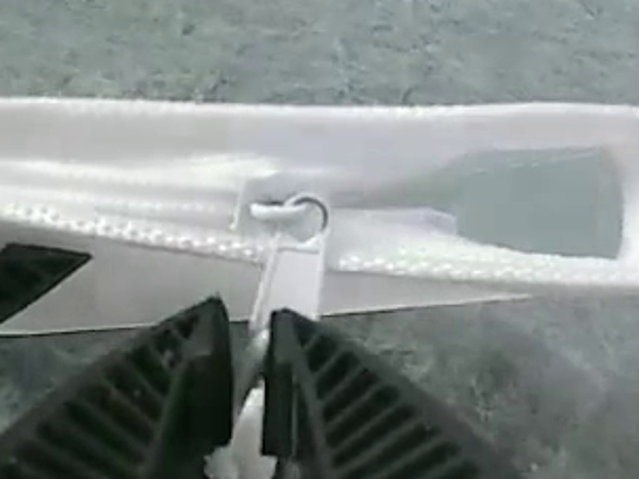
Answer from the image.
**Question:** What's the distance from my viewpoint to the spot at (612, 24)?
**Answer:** 19.0 inches

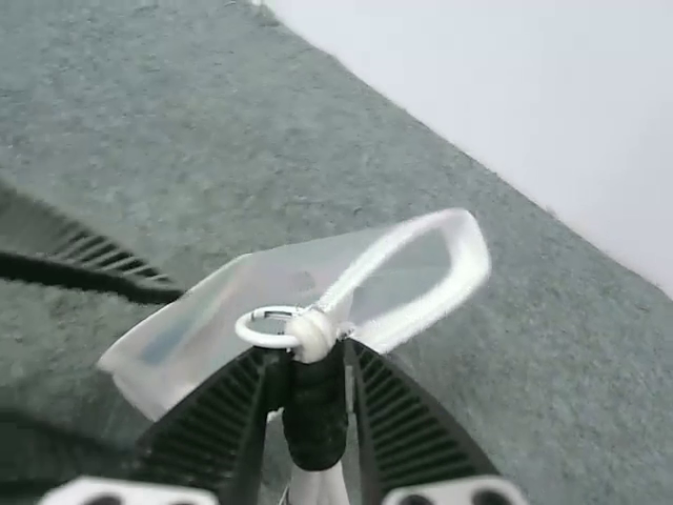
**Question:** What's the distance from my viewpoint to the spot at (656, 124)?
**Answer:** 16.8 inches

